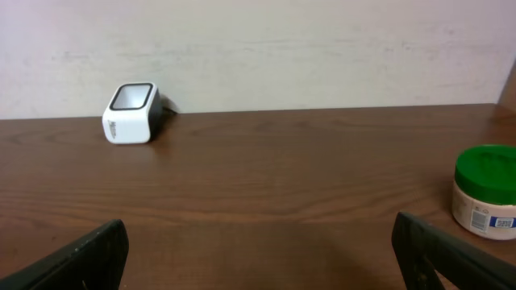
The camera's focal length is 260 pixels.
How far away is the jar from the hand's fingertips (centimetres)? Leave out the unit.
28.1

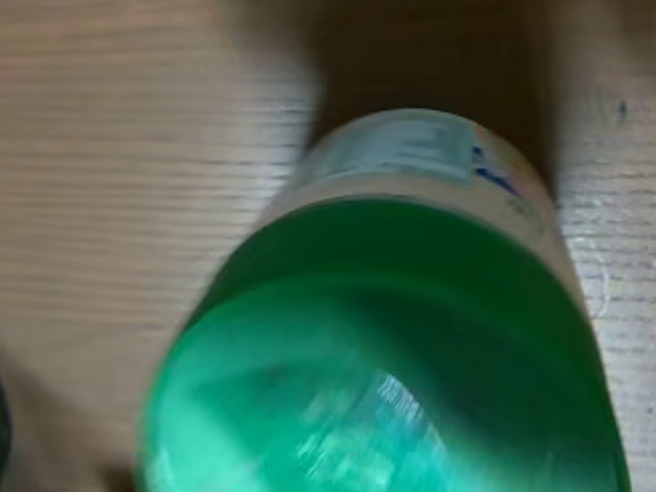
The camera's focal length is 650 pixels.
How far away is the green-lidded jar from the hand's fingertips (centimetres)? Leave out the unit.
1.6

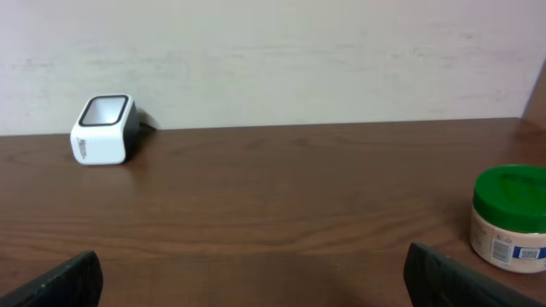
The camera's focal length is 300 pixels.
How far away is the jar from the hand's fingertips (centimetres)? Leave out the unit.
29.0

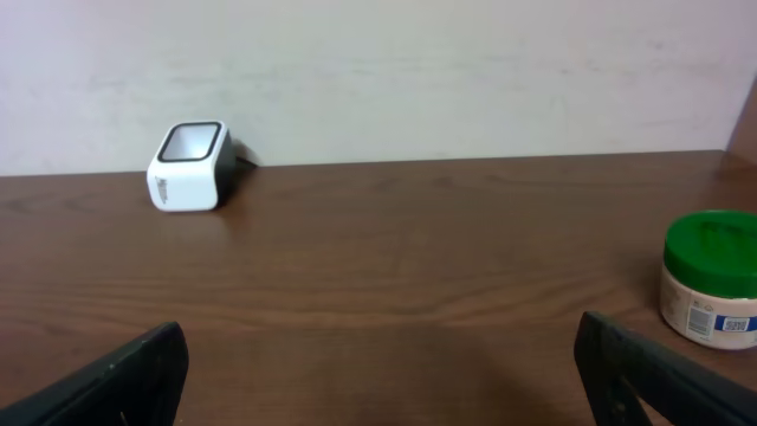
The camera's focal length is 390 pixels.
How far away is the jar from the hand's fingertips (centimetres)? Leave out the unit.
28.6

